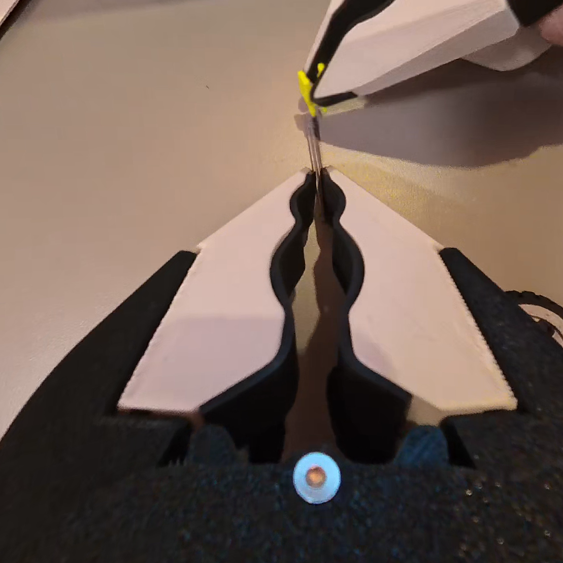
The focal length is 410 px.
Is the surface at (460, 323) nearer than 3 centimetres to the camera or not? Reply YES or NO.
NO
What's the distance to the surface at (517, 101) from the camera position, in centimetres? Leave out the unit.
14.3
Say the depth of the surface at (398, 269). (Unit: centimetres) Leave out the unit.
8.8
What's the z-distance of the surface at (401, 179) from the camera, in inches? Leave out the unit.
5.8
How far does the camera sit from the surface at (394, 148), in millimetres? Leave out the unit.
147
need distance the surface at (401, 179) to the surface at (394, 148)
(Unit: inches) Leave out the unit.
0.5
